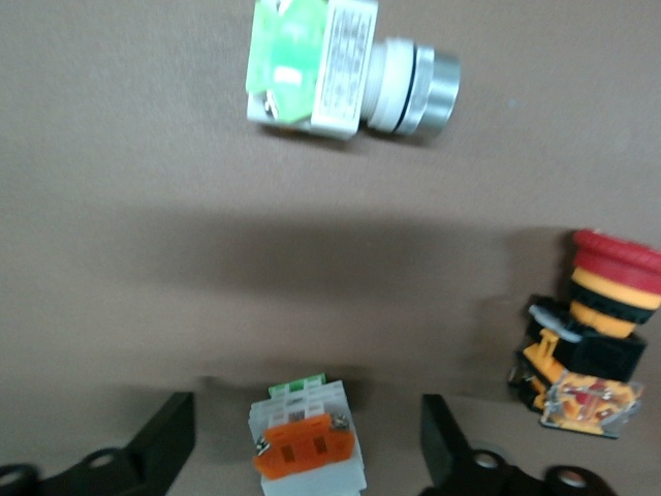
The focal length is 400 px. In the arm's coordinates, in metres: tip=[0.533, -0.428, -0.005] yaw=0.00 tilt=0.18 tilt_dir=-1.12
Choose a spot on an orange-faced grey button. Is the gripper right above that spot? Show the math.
Orange-faced grey button: at (305, 442)
Going straight down, the gripper lands at: (308, 403)
Offset right in the picture ≈ -0.001 m
Offset up in the picture ≈ -0.001 m
Picture right, in the arm's axes = (cos(yaw), sin(yaw)) = (cos(0.00), sin(0.00)) = (1.000, 0.000)
Picture up, in the arm's axes = (-sin(yaw), cos(yaw)) = (0.000, 1.000)
Move = offset right × picture right + offset up × picture up = -0.001 × (1.000, 0.000) + (-0.001) × (0.000, 1.000) = (-0.001, -0.001) m
Target = tip + move = (0.533, -0.428) + (-0.001, -0.001) = (0.532, -0.429) m
Length of the move = √((-0.001)² + (-0.001)²) = 0.001 m
Lined up (within 0.02 m)? 0.001 < 0.02, so yes
